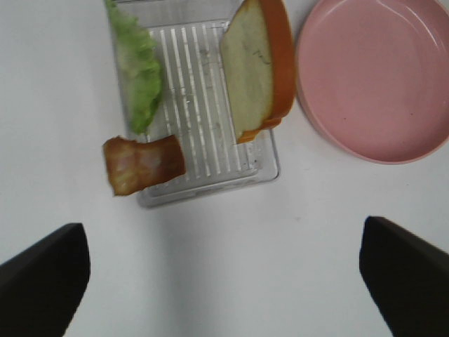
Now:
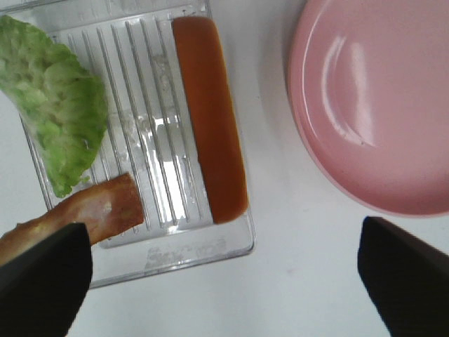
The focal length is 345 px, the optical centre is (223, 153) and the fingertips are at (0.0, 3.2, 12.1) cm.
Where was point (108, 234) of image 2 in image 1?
[157, 181]
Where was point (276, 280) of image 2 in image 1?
[288, 225]
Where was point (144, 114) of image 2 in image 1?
[191, 91]
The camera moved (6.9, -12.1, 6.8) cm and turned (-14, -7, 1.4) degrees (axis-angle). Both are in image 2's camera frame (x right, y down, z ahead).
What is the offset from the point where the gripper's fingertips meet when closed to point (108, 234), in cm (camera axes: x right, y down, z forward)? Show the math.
Same point in image 1: (157, 181)
Lens distortion: small
Corrected for the turn = (157, 181) rotated by (14, 7, -1.4) degrees = (199, 97)
Disparity in y = 97 − 234 = -137 px
Pixels from centre = 97 − 153 = -56 px
Depth = (focal length × move down − pixels from centre × move ahead) ÷ disparity = (345 × (-12.1) − (-56) × 6.8) ÷ (-137) = (-4174.5 − (-380.8)) ÷ (-137) = -3793.7 ÷ (-137) = 27.7 cm
Right of the camera = (x − centre x) × depth ÷ focal length = (108 − 223) × 27.7 ÷ 345 = -9.2 cm
Down from the camera = (y − centre y) × depth ÷ focal length = (234 − 153) × 27.7 ÷ 345 = 6.5 cm
From the fingertips = (right, down, depth) − fingertips = (-9.2, 6.5, 27.7) − (0.0, 3.2, 12.1) = (-9.2, 3.3, 15.6) cm
Is that point where the fingertips would close? no
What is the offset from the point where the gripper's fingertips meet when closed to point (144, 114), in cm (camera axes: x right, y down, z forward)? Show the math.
Same point in image 1: (191, 91)
Lens distortion: small
Corrected for the turn = (191, 91) rotated by (14, 7, -1.4) degrees = (230, -1)
Disparity in y = -1 − 114 = -115 px
Pixels from centre = -1 − 153 = -154 px
Depth = (focal length × move down − pixels from centre × move ahead) ÷ disparity = (345 × (-12.1) − (-154) × 6.8) ÷ (-115) = (-4174.5 − (-1047.2)) ÷ (-115) = -3127.3 ÷ (-115) = 27.2 cm
Right of the camera = (x − centre x) × depth ÷ focal length = (144 − 223) × 27.2 ÷ 345 = -6.2 cm
Down from the camera = (y − centre y) × depth ÷ focal length = (114 − 153) × 27.2 ÷ 345 = -3.1 cm
From the fingertips = (right, down, depth) − fingertips = (-6.2, -3.1, 27.2) − (0.0, 3.2, 12.1) = (-6.2, -6.3, 15.1) cm
Is that point where the fingertips would close? no
